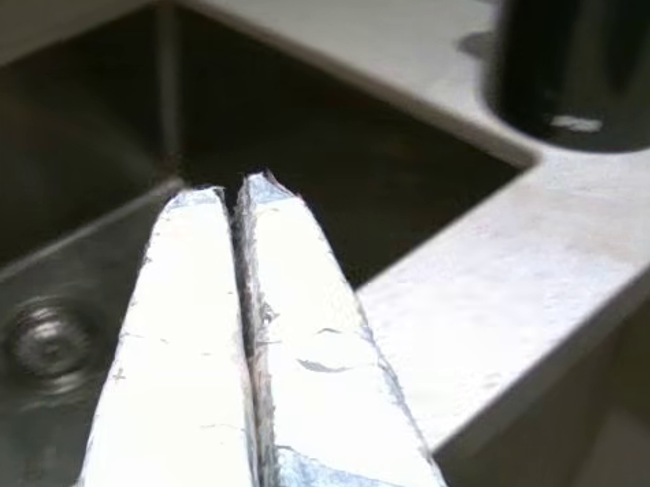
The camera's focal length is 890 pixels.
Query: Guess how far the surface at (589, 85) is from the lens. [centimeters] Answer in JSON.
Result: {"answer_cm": 61.9}
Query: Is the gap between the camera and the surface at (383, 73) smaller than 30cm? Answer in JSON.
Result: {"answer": false}
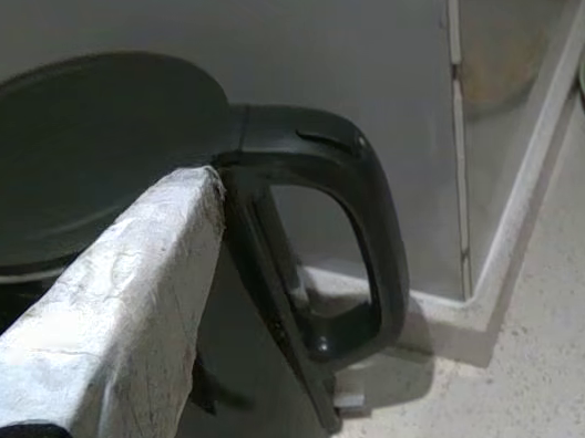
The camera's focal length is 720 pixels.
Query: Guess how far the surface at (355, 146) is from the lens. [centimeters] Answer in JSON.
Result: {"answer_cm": 29.3}
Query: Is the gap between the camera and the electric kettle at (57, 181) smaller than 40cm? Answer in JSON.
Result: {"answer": true}
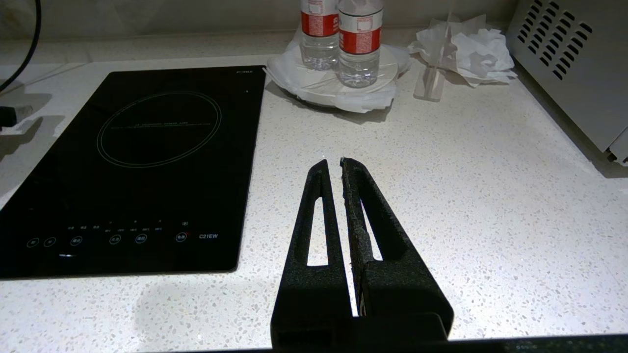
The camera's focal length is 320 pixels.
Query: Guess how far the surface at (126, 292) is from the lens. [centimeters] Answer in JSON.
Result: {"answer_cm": 32.8}
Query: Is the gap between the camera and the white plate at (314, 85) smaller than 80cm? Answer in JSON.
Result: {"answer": true}
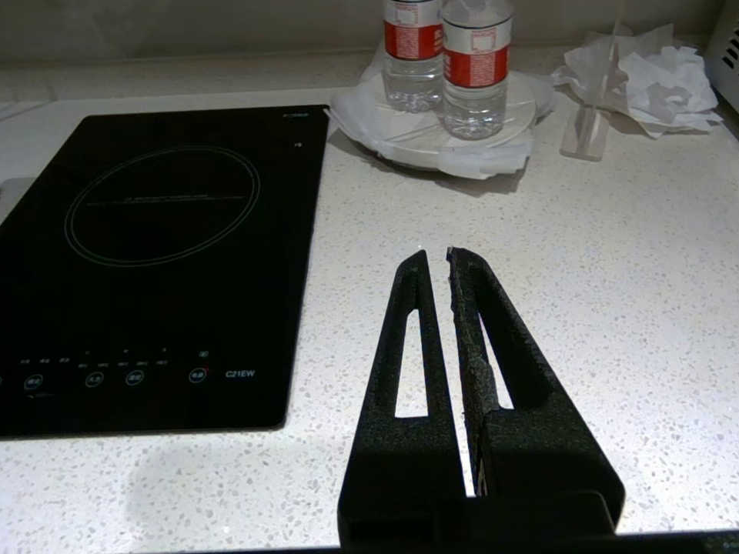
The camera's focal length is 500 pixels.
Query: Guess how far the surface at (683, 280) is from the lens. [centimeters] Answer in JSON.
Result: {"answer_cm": 40.0}
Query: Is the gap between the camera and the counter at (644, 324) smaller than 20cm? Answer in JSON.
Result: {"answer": false}
